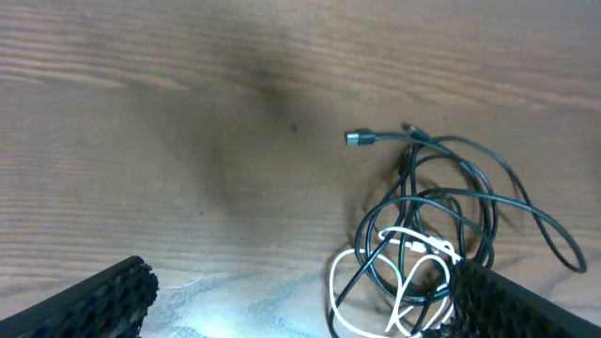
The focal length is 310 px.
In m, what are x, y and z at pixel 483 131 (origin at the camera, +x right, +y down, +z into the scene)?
(0.215, -0.045, 0.361)

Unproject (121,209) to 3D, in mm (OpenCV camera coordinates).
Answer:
(-165, 37, 276)

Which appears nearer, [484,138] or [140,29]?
[140,29]

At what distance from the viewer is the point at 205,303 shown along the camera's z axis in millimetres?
273

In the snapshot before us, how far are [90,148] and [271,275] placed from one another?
0.678ft

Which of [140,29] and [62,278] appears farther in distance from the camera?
[140,29]

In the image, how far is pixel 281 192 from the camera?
0.30 metres

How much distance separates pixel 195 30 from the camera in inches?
12.70

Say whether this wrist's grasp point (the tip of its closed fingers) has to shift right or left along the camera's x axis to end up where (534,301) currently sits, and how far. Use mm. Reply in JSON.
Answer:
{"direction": "right", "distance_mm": 53}

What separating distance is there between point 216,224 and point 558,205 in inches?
15.47

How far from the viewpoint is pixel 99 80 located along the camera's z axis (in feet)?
0.97

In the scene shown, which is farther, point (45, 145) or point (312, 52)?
point (312, 52)

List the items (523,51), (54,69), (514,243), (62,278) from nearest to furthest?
(62,278) < (54,69) < (514,243) < (523,51)

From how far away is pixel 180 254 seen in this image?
278mm

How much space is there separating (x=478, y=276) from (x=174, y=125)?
28.8cm

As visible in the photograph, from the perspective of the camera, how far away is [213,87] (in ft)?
1.03

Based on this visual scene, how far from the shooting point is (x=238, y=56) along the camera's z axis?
0.33 meters

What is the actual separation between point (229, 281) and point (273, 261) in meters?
0.04

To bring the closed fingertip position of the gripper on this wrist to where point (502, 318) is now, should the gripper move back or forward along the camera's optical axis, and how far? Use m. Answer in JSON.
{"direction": "back", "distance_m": 0.025}

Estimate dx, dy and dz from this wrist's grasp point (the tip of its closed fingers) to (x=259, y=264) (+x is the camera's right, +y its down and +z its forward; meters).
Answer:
(-0.040, 0.056, 0.193)

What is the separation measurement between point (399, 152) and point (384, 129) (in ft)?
0.10

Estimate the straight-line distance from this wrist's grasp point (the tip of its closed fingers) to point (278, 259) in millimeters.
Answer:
205

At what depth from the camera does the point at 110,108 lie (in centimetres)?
29.1

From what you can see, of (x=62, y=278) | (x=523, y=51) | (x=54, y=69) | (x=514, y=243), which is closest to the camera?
(x=62, y=278)

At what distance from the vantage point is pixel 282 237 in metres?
0.30

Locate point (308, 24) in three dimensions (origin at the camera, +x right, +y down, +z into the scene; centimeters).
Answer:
(0.6, -16.6, 34.8)

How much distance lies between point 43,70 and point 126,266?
0.31m
